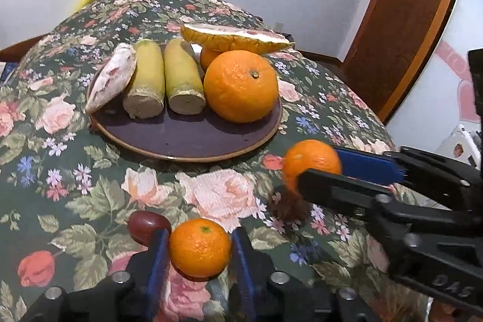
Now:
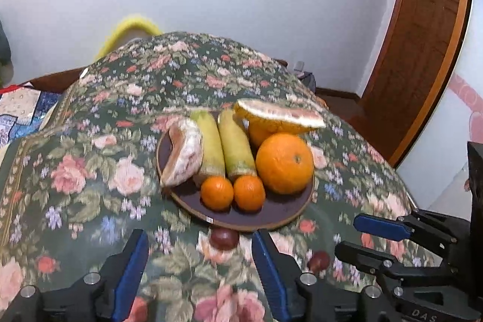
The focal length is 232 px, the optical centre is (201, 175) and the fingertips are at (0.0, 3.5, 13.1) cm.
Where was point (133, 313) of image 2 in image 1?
[35, 271]
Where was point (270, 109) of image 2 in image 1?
[222, 28]
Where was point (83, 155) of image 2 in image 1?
[17, 99]
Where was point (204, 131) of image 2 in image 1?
[143, 54]
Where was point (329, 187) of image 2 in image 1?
[302, 120]
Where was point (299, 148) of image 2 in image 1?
[256, 63]
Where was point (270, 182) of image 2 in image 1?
[220, 105]
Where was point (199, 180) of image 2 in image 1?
[131, 106]
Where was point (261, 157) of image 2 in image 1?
[208, 76]
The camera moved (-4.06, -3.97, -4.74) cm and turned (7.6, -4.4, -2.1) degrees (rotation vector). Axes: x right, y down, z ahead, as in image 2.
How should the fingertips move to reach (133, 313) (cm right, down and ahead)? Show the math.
Match in image 1: (35, 271)
Lens distortion: too large to triangulate
Depth by eye ~ 15.2 cm
Right of the camera ~ -5.3 cm
Down from the camera ~ 10.8 cm
From the fingertips = (right, down, depth) - fingertips = (-5.3, 10.8, 15.2) - (0.0, 3.5, 13.1) = (-5.3, 7.3, 2.1) cm
Between the fingers? no
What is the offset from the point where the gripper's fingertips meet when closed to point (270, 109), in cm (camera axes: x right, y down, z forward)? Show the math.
Match in image 1: (222, 28)
Lens distortion: too large to triangulate
Depth by eye ~ 25.7 cm
Right of the camera ~ 8.2 cm
Down from the camera ~ -7.9 cm
From the fingertips = (right, down, depth) - fingertips = (8.2, -7.9, 25.7) - (0.0, 3.5, 13.1) = (8.2, -11.4, 12.6) cm
Between the fingers? no
